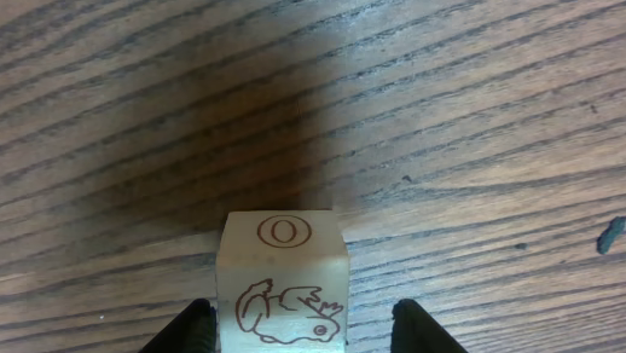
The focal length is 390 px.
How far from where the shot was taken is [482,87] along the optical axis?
11.0cm

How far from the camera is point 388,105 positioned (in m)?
0.109

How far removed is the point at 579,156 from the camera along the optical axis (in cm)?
11.8

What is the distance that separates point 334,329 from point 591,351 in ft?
0.351

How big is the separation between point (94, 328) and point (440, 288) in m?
0.112

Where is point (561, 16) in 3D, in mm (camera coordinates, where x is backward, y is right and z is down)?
(-106, 66, -42)

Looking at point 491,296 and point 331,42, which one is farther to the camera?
point 491,296

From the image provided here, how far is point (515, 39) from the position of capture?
0.107 metres

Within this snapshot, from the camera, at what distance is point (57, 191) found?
0.109m

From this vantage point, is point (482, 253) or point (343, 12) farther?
point (482, 253)

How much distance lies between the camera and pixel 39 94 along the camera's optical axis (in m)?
0.101

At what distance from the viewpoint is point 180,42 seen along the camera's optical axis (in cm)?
10.1

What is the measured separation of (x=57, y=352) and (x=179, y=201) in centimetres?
6.9

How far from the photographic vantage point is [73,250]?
0.375 feet

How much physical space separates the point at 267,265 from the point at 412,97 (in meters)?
0.060

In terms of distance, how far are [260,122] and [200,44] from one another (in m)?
0.026

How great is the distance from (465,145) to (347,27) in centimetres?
4.7

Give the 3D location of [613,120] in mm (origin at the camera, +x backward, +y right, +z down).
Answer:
(-116, 87, -16)

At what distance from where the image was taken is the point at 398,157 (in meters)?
0.114

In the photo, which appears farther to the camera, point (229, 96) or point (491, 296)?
point (491, 296)

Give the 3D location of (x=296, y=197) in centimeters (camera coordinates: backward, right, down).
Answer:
(-11.5, -0.5, 0.6)
